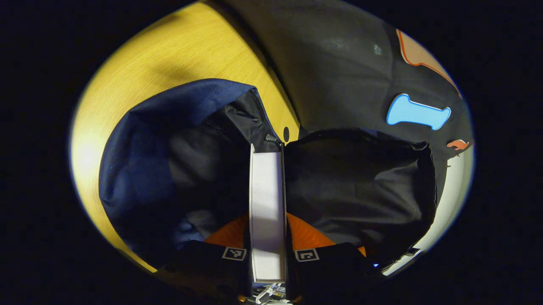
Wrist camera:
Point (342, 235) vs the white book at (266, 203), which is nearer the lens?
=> The white book at (266, 203).
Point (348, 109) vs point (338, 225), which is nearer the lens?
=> Point (338, 225).
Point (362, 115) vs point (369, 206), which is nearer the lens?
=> Point (369, 206).
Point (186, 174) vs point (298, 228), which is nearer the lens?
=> Point (298, 228).
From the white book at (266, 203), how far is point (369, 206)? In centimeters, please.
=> 15.2 centimetres.
